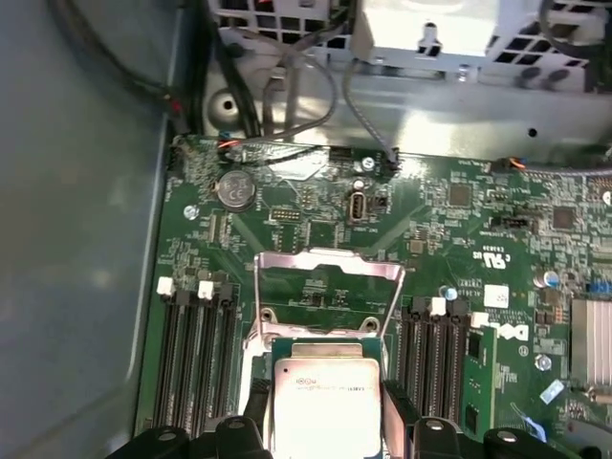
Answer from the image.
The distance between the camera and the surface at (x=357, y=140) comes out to 0.224 metres.
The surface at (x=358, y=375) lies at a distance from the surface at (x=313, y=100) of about 0.160 metres.
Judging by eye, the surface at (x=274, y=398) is 0.142 metres from the camera.
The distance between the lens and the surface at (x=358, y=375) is 0.146 metres.
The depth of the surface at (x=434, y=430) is 0.099 metres.
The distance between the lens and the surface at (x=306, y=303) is 0.202 metres.
